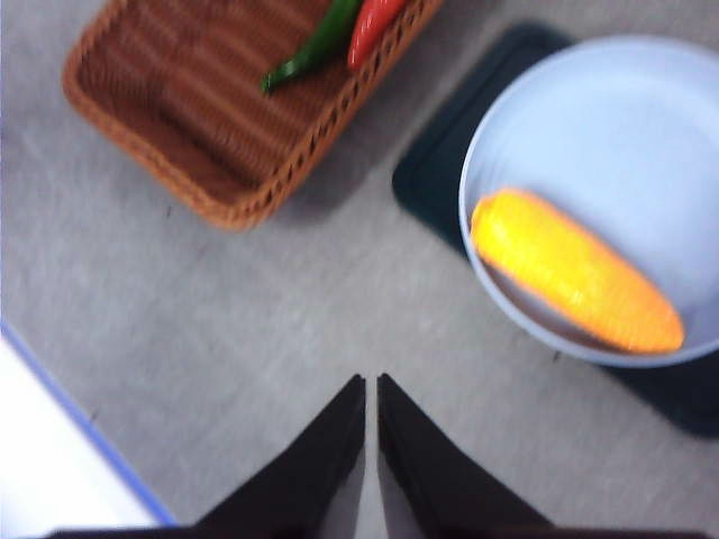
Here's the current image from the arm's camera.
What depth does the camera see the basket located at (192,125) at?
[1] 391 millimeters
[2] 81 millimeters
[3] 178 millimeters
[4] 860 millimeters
1
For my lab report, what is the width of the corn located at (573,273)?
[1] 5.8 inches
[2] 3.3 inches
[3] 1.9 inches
3
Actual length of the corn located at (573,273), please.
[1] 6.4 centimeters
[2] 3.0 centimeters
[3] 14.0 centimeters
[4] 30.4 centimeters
3
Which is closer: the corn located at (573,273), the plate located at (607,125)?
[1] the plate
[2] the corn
2
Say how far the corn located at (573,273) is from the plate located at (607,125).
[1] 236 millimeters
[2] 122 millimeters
2
